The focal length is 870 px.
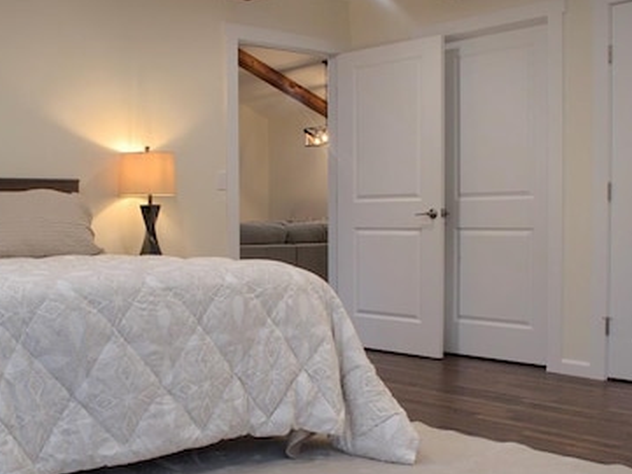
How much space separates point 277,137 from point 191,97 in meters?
6.04

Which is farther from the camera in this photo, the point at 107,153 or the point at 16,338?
the point at 107,153

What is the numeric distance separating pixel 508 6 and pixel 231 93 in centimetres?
167

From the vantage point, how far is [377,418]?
2973 mm

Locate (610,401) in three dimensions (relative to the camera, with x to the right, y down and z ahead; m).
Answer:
(1.34, 0.75, 4.04)

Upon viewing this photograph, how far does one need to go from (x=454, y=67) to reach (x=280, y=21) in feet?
3.66

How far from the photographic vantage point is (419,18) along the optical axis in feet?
18.2

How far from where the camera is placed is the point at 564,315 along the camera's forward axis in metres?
4.82

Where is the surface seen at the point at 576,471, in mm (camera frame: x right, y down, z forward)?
(840, 759, 2836)

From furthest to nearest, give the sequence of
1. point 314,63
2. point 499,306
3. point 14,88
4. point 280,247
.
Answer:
point 314,63 > point 280,247 > point 499,306 > point 14,88

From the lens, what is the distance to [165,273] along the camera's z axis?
2.77 meters

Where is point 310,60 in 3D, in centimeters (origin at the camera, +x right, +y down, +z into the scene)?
(-6, -179, 895)

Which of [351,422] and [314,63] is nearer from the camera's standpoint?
[351,422]

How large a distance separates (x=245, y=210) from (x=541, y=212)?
6537 millimetres

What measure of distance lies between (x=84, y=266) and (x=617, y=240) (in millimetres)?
2851

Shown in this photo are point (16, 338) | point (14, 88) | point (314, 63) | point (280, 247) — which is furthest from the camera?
point (314, 63)

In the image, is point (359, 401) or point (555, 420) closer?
point (359, 401)

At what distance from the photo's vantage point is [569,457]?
3027 mm

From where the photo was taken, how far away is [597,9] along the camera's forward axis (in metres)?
4.67

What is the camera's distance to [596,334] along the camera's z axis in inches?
183

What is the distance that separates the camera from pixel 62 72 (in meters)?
4.57

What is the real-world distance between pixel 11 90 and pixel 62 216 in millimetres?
788

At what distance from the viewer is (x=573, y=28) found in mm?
4800
